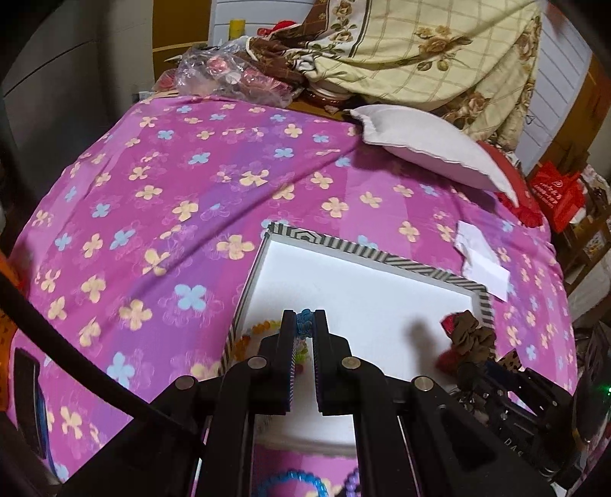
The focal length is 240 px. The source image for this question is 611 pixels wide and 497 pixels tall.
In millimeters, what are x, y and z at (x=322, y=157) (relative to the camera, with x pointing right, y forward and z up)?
(30, 406, 183)

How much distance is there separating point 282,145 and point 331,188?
0.478ft

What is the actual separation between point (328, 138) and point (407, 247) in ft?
0.979

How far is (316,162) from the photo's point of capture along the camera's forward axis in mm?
391

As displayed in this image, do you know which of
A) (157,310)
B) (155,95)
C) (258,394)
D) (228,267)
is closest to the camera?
(258,394)

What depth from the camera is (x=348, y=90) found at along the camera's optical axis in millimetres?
581

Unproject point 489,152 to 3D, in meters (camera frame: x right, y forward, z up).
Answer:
(0.664, 0.591, 0.377)

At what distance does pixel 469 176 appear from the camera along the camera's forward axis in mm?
397

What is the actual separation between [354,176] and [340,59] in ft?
1.720

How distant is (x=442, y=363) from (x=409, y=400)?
24.3 cm

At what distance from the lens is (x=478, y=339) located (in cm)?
16.1

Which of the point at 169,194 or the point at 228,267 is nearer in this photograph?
the point at 228,267

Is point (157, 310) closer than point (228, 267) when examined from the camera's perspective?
Yes

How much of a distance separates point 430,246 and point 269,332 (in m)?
0.292

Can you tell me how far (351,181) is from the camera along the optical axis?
40.1 centimetres

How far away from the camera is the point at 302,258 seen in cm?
29.1

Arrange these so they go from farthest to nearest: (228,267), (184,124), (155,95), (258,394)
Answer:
(155,95) → (184,124) → (228,267) → (258,394)

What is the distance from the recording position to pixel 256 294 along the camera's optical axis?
255 millimetres

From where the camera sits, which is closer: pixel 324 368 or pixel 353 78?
pixel 324 368

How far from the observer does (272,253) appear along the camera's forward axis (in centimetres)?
28.7

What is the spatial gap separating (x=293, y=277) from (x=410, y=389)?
21.8cm

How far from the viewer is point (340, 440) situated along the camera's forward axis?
0.184 m

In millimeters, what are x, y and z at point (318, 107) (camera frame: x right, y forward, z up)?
(41, 651, 484)
